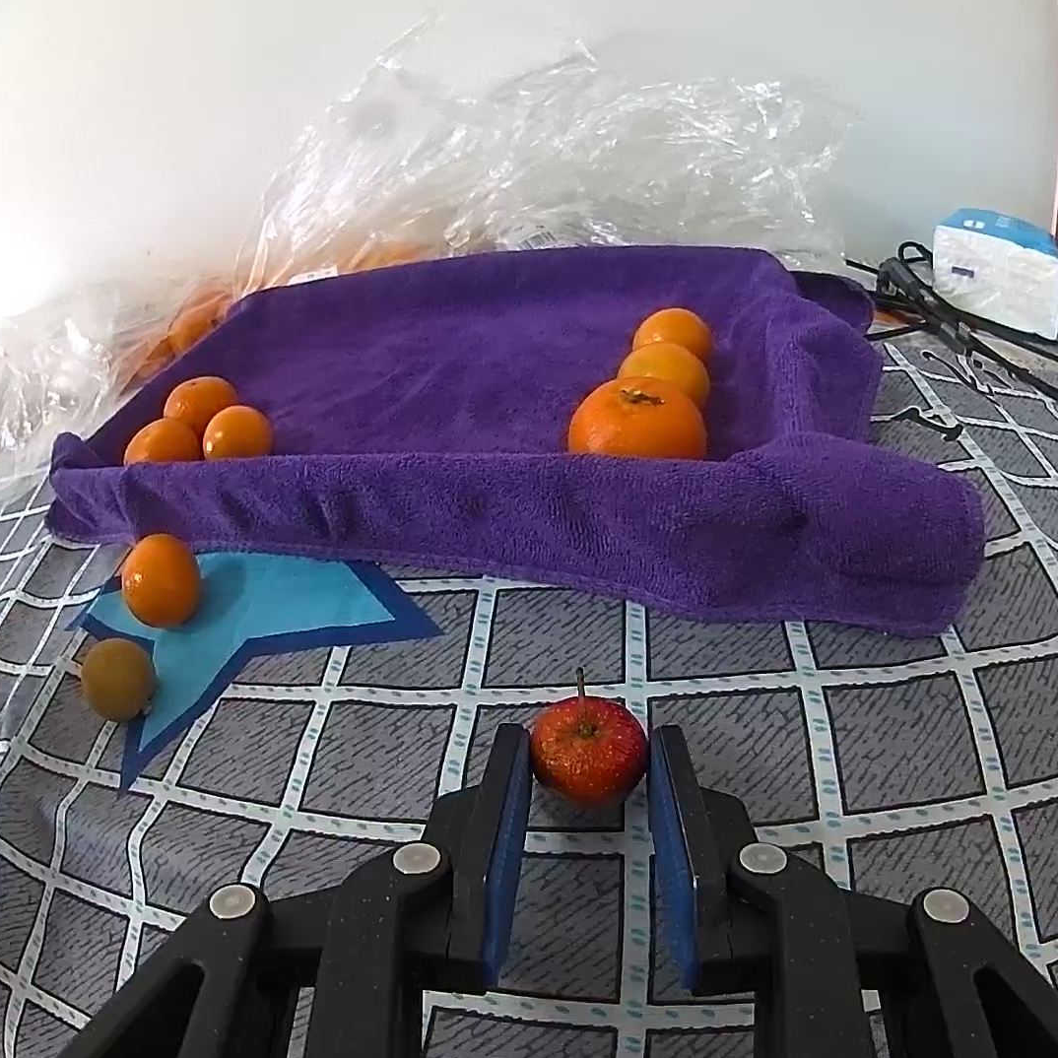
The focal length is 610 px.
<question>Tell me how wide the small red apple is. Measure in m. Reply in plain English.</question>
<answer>The small red apple: about 0.023 m.</answer>
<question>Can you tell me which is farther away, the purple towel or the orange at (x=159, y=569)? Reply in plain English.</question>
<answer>The purple towel, I'd say.</answer>
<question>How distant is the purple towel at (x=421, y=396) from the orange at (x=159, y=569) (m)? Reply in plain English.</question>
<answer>Close to 0.137 m.</answer>
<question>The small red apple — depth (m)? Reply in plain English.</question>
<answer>It's 0.109 m away.</answer>
